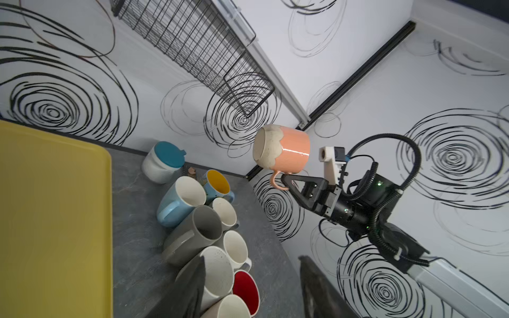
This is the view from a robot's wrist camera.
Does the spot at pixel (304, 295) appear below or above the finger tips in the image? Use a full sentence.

The spot at pixel (304, 295) appears below the finger tips in the image.

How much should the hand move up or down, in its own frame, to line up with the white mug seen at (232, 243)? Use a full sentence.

In the tool frame, the vertical correction needed to align with the white mug seen at (232, 243) is 29 cm down.

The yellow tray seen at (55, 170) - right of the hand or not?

Nope

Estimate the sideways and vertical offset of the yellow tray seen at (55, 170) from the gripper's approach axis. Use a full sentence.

The in-plane displacement from the gripper axis to the yellow tray seen at (55, 170) amounts to 36 cm left and 7 cm down.

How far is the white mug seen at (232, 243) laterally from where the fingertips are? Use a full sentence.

Laterally, the white mug seen at (232, 243) lies away from the gripper tips by 5 cm left.

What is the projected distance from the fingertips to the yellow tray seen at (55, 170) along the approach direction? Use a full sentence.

The axial distance from the jaws to the yellow tray seen at (55, 170) is 23 cm.

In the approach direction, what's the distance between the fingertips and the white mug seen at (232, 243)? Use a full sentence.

The forward offset of the white mug seen at (232, 243) from the gripper's fingertips along the approach axis is 26 cm.

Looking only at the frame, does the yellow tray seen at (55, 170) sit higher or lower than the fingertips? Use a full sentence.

In the frame, the yellow tray seen at (55, 170) appears higher than the fingertips.

